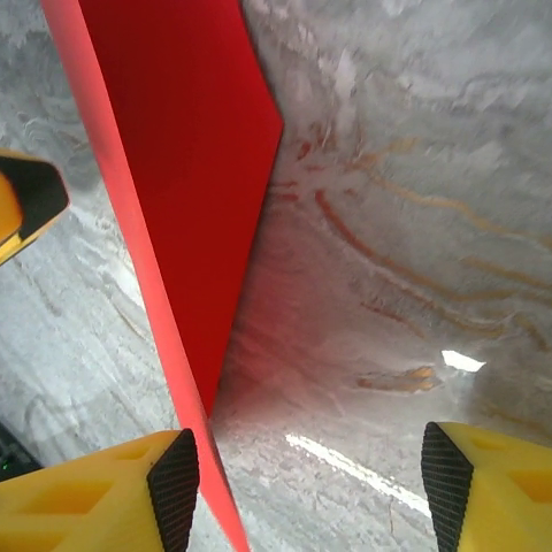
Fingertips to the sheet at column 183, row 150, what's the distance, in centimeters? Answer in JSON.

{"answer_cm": 7.4}

